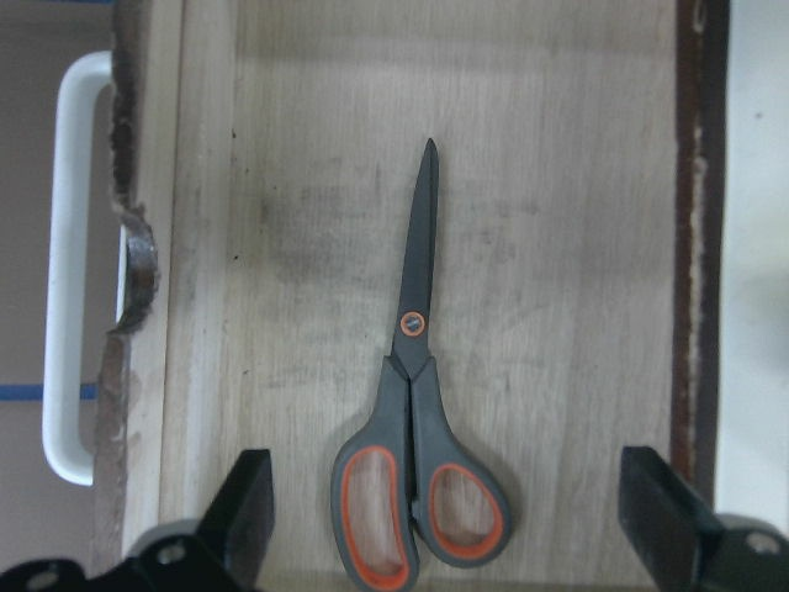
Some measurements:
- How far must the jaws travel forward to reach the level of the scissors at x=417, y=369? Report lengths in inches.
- Approximately 3.2 inches.
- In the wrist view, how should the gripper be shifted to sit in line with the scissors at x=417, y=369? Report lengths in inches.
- 0.2 inches to the left and 0.8 inches up.
